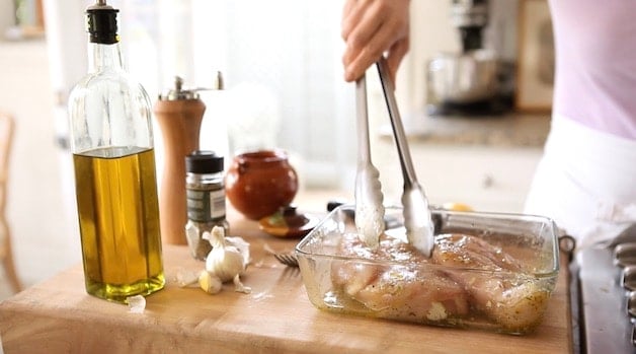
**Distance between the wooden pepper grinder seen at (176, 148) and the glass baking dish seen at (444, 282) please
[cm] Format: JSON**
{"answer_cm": 40.7}

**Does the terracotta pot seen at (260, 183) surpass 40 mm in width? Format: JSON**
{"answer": true}

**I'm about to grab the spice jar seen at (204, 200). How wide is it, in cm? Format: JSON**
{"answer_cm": 4.1}

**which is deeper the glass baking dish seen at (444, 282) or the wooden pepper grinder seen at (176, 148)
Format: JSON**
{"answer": "wooden pepper grinder"}

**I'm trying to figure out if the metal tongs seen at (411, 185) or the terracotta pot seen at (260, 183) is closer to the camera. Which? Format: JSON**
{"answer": "metal tongs"}

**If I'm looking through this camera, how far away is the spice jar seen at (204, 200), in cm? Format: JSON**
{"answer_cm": 121.3}

